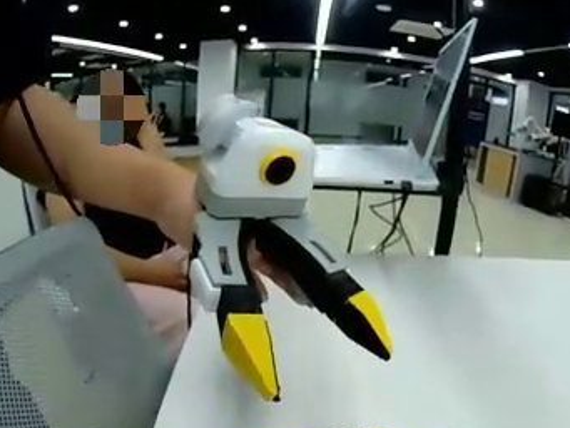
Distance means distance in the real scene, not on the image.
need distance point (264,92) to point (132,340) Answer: Roughly 19.4 feet
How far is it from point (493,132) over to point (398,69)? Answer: Roughly 6.7 feet
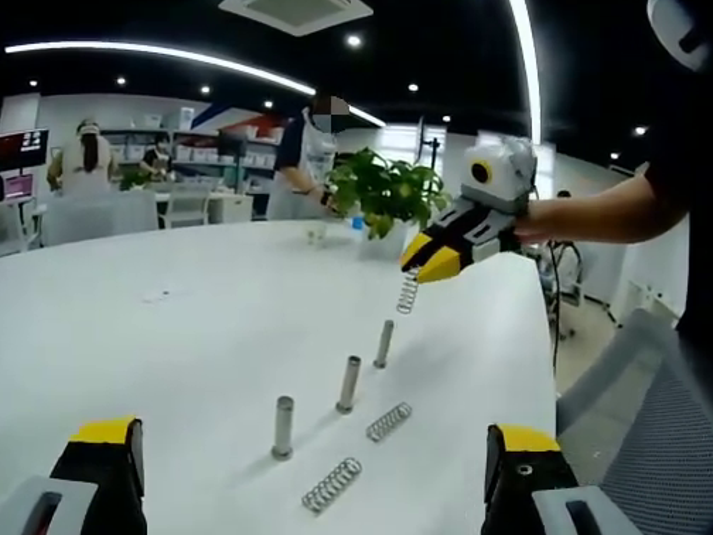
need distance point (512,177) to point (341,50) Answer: Roughly 13.7 feet
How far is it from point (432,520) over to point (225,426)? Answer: Roughly 0.6 feet
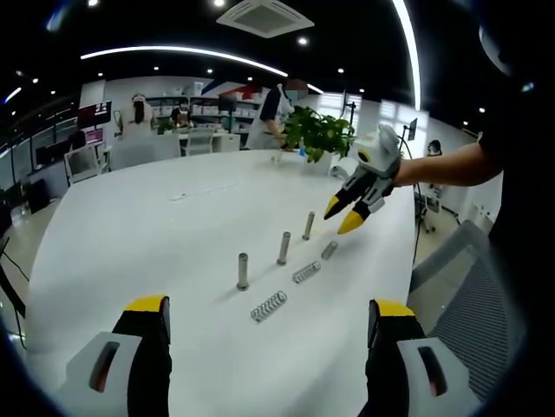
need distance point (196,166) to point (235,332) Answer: Roughly 2.7 feet
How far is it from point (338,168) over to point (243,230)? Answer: Roughly 2.4 feet
